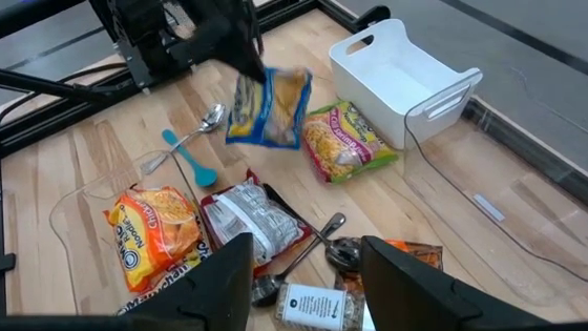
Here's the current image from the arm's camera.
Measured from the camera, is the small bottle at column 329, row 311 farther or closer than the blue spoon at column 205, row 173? Closer.
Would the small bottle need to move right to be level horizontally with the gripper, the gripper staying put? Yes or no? No.
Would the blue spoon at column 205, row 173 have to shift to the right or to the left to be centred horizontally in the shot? Right.
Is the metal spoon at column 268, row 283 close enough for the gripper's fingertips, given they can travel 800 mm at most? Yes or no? Yes.
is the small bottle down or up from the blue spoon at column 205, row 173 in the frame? Down.
